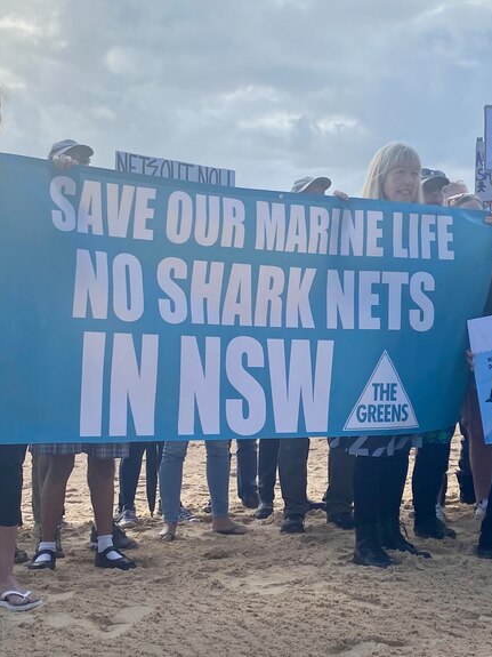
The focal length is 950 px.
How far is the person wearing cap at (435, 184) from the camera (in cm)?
647.7
